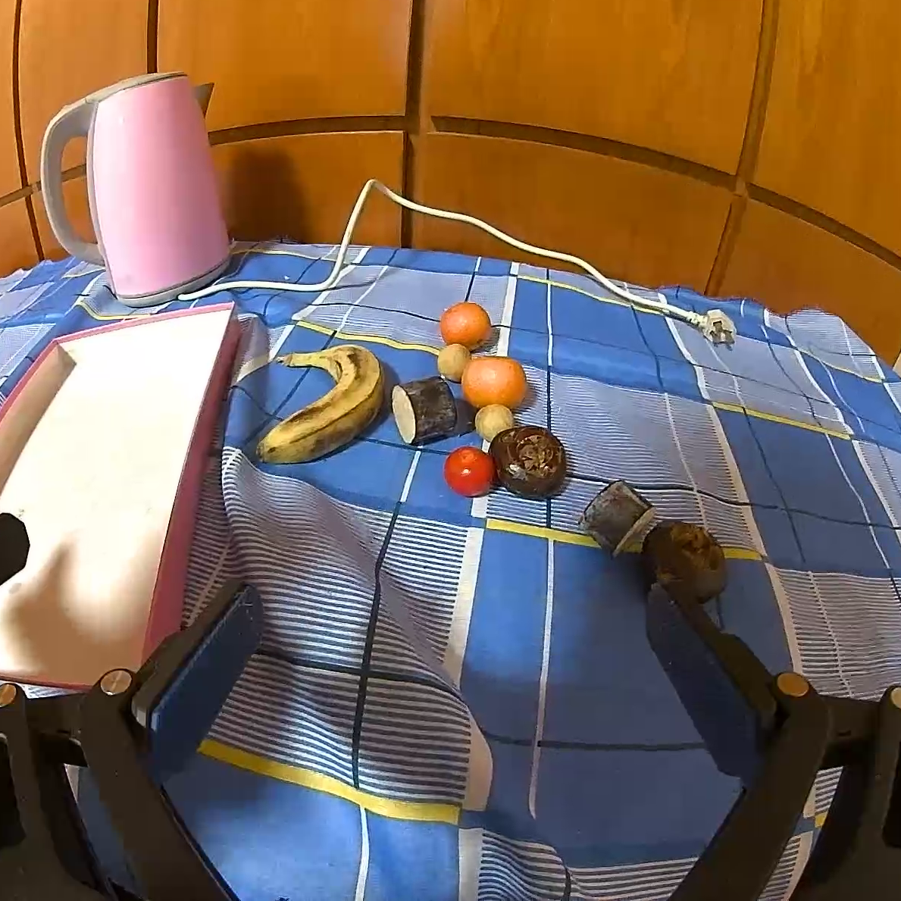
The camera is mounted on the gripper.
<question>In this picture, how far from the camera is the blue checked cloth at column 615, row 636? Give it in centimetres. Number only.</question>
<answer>18.8</answer>
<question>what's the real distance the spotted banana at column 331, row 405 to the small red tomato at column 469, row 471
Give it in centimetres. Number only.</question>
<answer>8.7</answer>
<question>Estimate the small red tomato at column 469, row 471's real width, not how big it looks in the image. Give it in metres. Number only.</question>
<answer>0.028</answer>
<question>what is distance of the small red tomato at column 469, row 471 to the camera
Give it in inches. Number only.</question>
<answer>9.3</answer>
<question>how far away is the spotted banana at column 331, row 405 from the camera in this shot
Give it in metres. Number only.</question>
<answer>0.257</answer>
